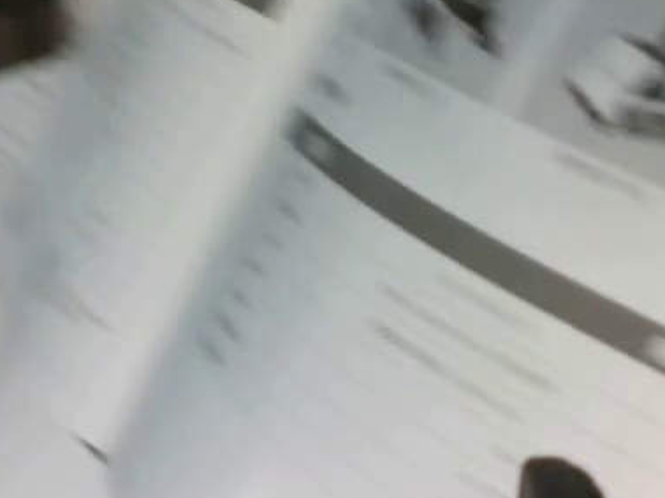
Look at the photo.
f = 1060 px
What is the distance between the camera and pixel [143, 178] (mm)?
The camera is 295 millimetres from pixel [143, 178].
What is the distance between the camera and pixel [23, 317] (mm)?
The camera is 334 millimetres from pixel [23, 317].
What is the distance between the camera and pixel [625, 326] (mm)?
The camera is 195 millimetres from pixel [625, 326].
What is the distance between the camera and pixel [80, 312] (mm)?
The camera is 313 millimetres from pixel [80, 312].
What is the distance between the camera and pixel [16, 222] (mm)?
The camera is 337 millimetres from pixel [16, 222].
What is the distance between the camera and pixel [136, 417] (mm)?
The camera is 288 millimetres from pixel [136, 417].
